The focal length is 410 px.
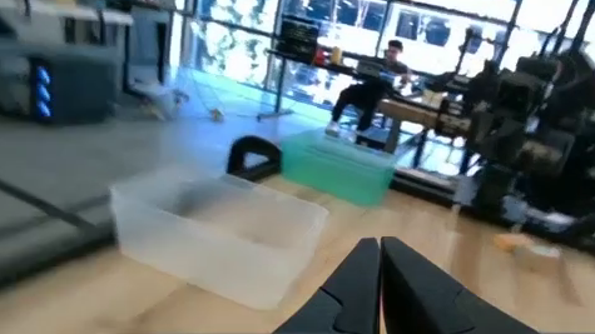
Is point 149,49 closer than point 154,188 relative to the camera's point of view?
No

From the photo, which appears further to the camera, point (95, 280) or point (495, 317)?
point (95, 280)

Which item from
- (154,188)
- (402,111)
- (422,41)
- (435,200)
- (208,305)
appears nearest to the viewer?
(208,305)

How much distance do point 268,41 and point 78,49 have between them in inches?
67.93

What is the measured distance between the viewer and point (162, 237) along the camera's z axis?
1.249 feet

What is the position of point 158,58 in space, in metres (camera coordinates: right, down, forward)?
(-1.492, -1.179, 4.652)

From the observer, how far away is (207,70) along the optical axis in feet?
15.538

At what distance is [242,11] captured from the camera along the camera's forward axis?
14.413 feet

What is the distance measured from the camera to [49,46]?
11.190 feet

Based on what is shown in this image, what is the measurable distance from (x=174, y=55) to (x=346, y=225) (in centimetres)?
461.4

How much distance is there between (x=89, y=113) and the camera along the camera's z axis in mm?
3547

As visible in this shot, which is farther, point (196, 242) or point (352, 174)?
point (352, 174)

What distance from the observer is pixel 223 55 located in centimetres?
460.7

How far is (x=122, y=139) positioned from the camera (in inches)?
132.10

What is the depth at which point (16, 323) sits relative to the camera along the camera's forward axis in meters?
0.311

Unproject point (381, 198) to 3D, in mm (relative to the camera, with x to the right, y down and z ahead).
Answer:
(147, 55, 693)

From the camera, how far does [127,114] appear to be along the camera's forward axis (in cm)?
400.4

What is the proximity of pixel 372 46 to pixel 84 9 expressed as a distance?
2428 millimetres

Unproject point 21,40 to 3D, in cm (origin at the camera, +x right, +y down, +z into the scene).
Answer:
(-208.7, -96.0, 336.8)

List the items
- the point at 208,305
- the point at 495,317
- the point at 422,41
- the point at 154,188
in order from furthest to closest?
the point at 422,41 → the point at 154,188 → the point at 208,305 → the point at 495,317

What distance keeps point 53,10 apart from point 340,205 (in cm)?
341.2

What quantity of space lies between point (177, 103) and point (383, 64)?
87.36 inches

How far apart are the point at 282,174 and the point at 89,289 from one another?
1.297 feet
